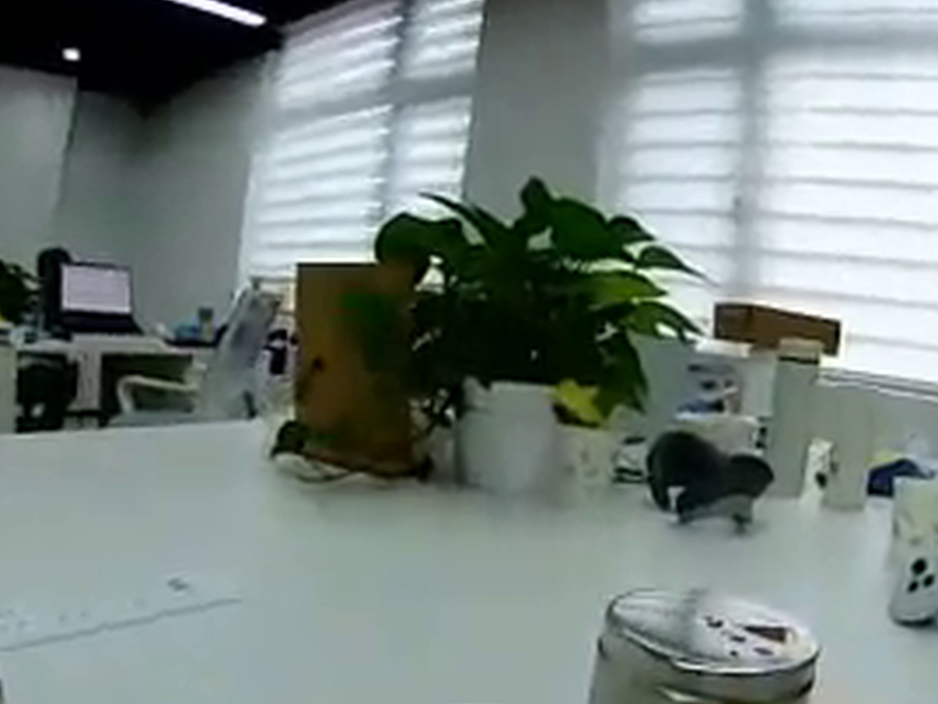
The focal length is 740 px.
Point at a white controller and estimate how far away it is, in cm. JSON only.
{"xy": [936, 586], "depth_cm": 48.2}
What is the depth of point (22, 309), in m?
2.501
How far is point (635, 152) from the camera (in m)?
2.514
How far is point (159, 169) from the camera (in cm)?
475.0
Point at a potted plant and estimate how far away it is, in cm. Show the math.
Location: (530, 306)
Opposite edges: (406, 364), (661, 301)
Size in the image = √((661 - 406)² + (364 - 301)²) = 263 px
Physical size ≈ 30.1 cm
Distance = focal length · physical size / size in the image = 740 · 30.1 / 263 = 84.7 cm
